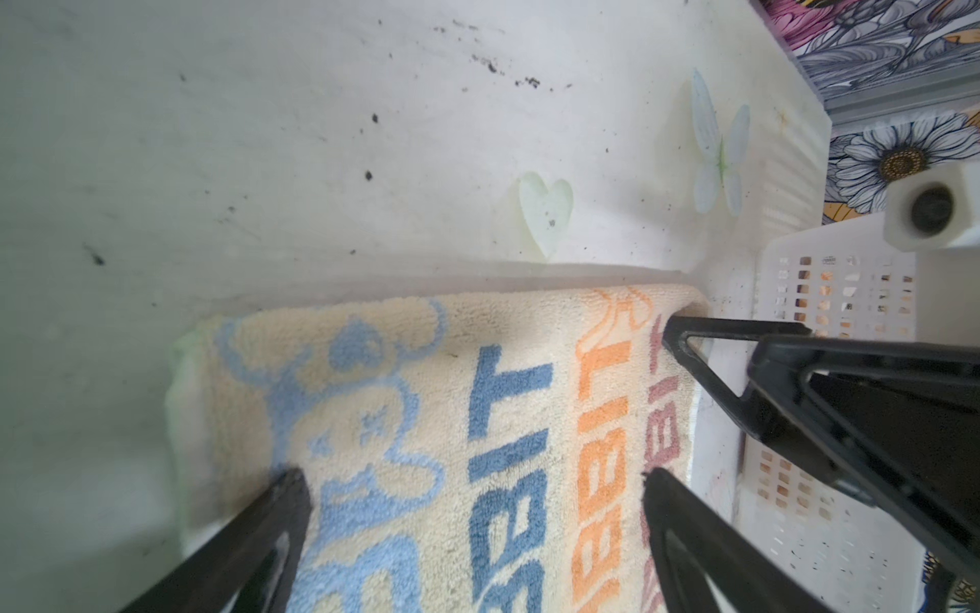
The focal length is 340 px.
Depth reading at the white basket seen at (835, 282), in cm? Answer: 26 centimeters.
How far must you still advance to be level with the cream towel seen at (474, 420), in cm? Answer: 3 centimeters.
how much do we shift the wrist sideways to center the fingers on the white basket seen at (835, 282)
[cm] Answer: 27 centimeters to the right.
